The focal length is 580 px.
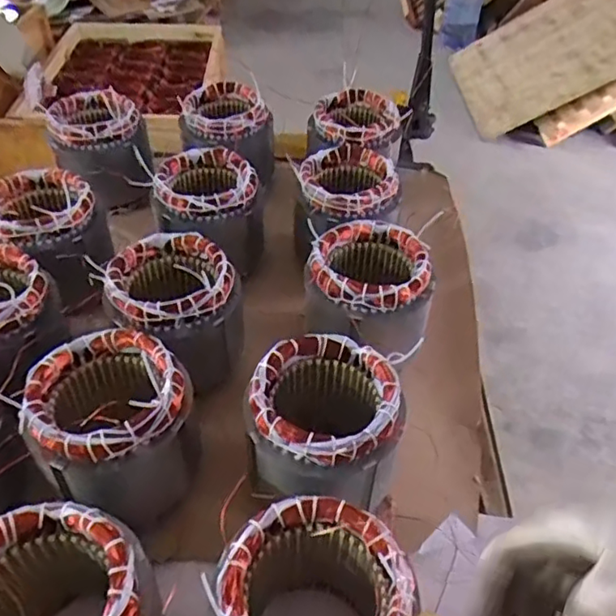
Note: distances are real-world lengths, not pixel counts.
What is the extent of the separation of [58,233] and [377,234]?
41.3cm

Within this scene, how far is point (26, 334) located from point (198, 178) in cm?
35.8

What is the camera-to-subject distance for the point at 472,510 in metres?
0.64

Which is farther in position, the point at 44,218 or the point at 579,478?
the point at 579,478

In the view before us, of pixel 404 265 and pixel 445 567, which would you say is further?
pixel 404 265

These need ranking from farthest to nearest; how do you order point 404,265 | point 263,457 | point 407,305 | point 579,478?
point 579,478
point 404,265
point 407,305
point 263,457

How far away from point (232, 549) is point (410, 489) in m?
0.27

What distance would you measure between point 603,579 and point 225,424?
0.53 meters

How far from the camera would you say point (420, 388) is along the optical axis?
0.74m

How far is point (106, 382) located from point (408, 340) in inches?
13.50

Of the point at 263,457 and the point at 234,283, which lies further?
the point at 234,283

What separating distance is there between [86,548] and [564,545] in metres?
0.36

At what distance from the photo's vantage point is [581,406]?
1908mm

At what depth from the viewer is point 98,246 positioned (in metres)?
0.82

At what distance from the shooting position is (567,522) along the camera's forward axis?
0.32 m

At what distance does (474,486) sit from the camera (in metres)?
0.66

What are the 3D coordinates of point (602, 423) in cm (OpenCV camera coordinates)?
(93.9, 36.8, 185.9)

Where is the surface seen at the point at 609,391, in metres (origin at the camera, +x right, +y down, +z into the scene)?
(0.993, 0.276, 1.921)

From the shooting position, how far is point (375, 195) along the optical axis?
822 mm

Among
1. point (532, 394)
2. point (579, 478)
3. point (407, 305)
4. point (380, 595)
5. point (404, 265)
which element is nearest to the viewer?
point (380, 595)

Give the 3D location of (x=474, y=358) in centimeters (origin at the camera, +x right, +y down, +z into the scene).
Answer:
(22.4, 6.8, 78.4)

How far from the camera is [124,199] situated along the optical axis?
102.0cm

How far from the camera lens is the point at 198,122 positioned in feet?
3.18
